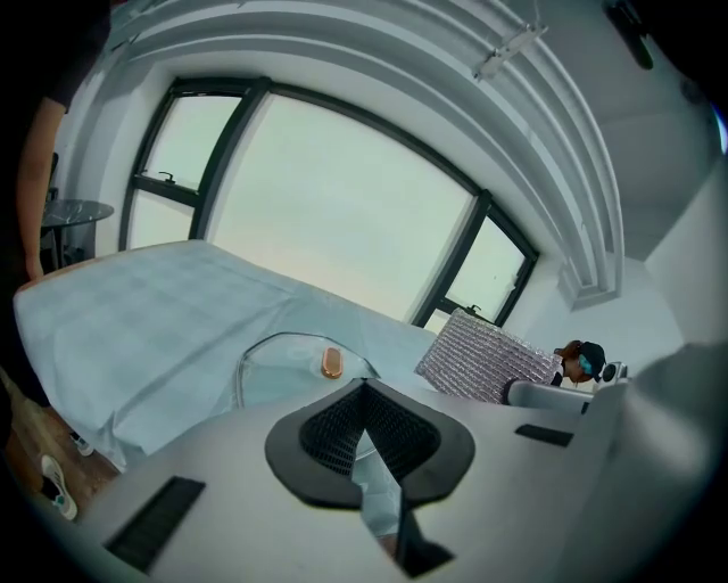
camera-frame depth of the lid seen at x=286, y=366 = 30.1 centimeters
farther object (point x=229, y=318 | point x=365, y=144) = point x=365, y=144
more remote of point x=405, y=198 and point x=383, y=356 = point x=405, y=198
